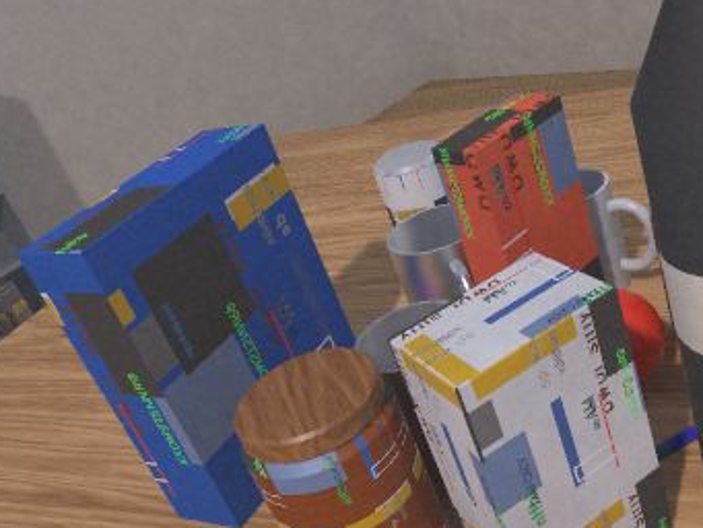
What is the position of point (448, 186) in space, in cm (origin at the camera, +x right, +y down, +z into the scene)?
(6.5, -5.1, 57.7)

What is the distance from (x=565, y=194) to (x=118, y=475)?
411 mm

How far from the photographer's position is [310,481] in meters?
0.425

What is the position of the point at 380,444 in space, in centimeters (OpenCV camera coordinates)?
(1.5, 9.0, 43.3)

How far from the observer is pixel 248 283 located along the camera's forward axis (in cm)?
61.0

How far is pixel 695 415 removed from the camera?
454 mm

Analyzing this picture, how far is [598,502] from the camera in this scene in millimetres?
429

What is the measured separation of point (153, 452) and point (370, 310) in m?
0.265

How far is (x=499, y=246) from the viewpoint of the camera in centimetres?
56.8

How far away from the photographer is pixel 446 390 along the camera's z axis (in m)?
0.382

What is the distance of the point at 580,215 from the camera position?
24.06 inches

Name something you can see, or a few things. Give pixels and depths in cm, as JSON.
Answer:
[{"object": "jar", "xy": [347, 487], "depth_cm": 42.8}, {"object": "box", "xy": [518, 188], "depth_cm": 56.7}]

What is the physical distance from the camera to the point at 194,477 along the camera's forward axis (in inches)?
23.28
